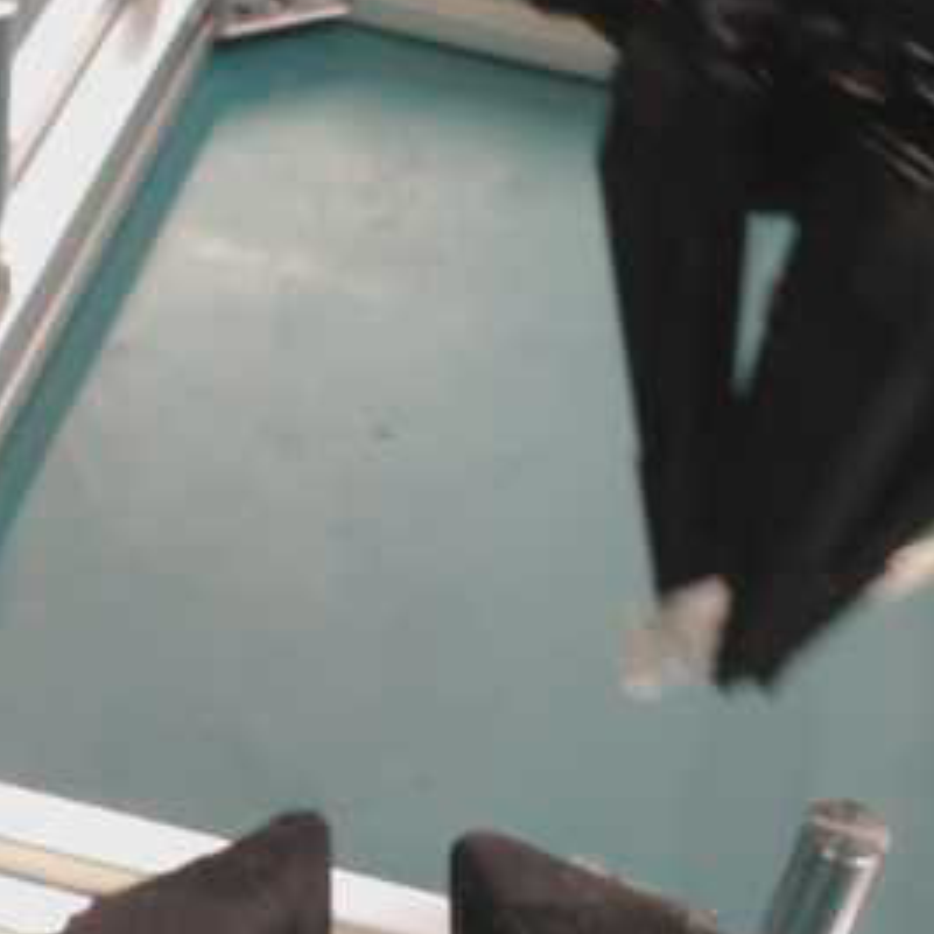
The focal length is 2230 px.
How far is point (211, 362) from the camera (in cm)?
48.9
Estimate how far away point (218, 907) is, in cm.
12.2
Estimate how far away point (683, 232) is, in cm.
28.1
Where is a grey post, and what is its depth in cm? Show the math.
Pixel: (820, 883)
Edge pixels: (786, 868), (867, 900)
Apparent size = √((867 - 786)² + (900 - 868)²) = 87 px
Actual size ≈ 1.2 cm
Distance = focal length × actual size / apparent size = 2230 × 1.2 / 87 = 30.8 cm
